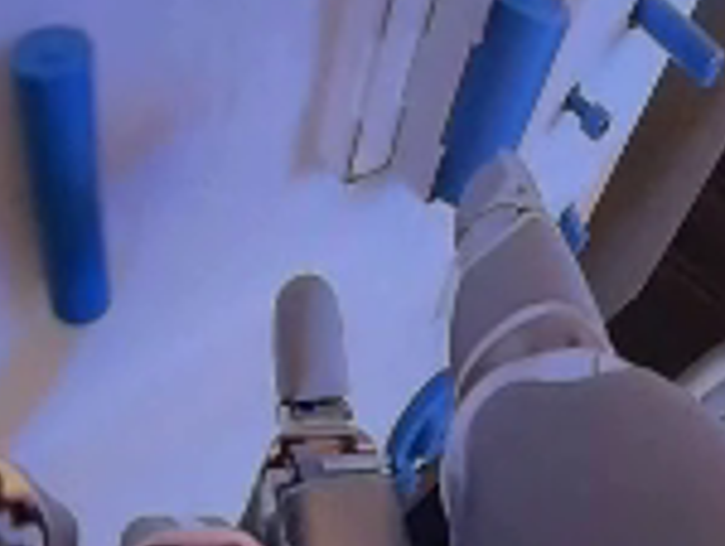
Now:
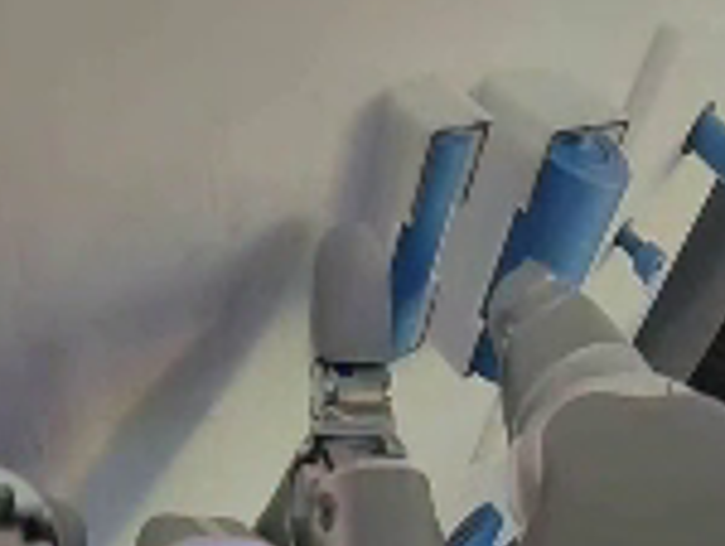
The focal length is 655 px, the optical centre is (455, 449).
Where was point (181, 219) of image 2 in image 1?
[198, 22]
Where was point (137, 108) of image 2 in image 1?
out of view
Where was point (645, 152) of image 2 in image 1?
[591, 16]
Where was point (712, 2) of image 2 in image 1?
out of view
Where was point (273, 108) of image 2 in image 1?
out of view
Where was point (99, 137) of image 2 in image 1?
out of view
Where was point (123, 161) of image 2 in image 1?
out of view
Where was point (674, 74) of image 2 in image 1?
out of view
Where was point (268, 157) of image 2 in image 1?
out of view
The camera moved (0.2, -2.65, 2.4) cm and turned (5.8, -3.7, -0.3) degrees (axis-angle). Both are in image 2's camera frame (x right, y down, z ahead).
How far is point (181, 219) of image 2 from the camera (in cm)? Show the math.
Same point in image 1: (198, 22)
Lens distortion: too large to triangulate
Depth by eye ≈ 10.2 cm
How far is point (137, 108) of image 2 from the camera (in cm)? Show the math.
Same point in image 1: out of view, so can't triangulate
Depth by eye ≈ 8.4 cm
